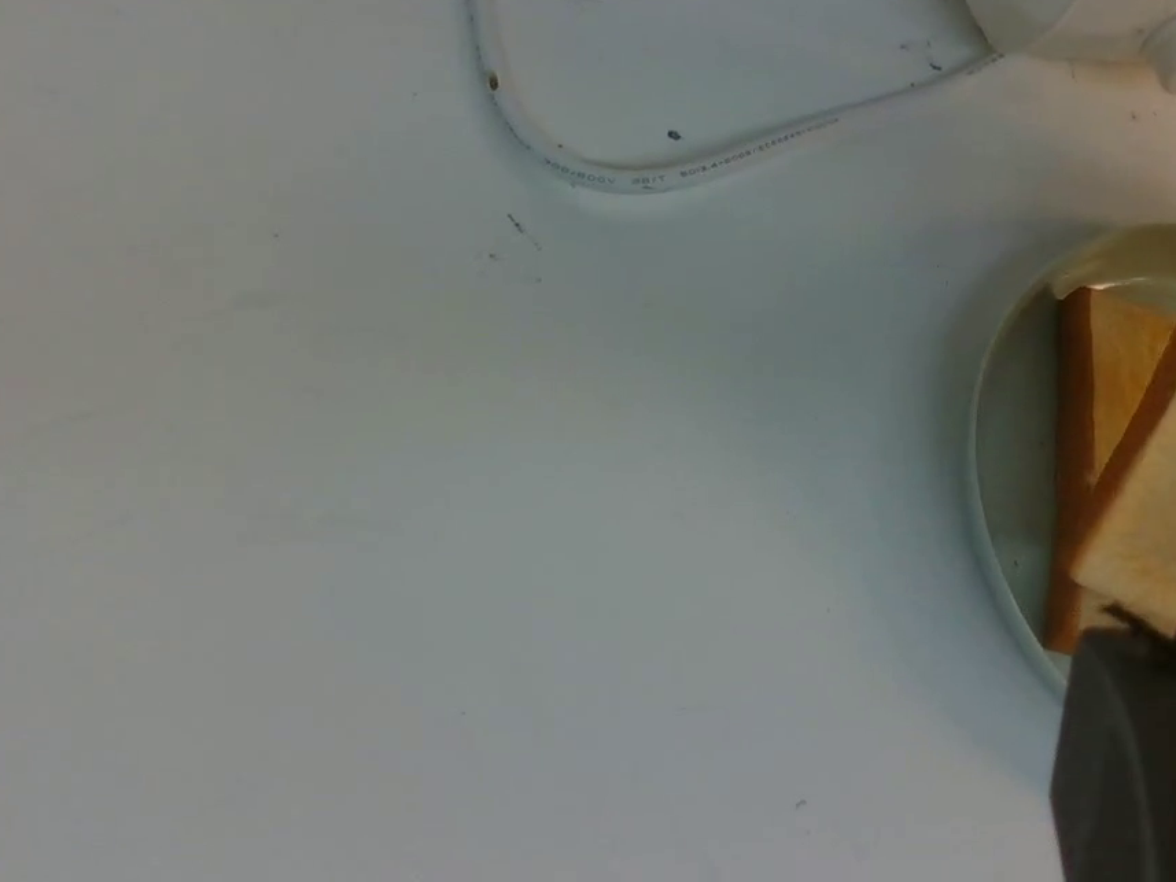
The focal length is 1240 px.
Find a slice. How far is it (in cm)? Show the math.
Pixel: (1112, 328)
Edge pixels: (1044, 625), (1121, 295)
Apparent span = sqrt((1121 - 1044)^2 + (625 - 295)^2) = 339 px
Real span: about 10.8 cm
Depth = focal length * real span / apparent span = 1240 * 10.8 / 339 = 39.5 cm
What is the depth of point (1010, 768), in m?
0.351
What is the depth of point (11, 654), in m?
0.280
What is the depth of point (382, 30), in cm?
36.7
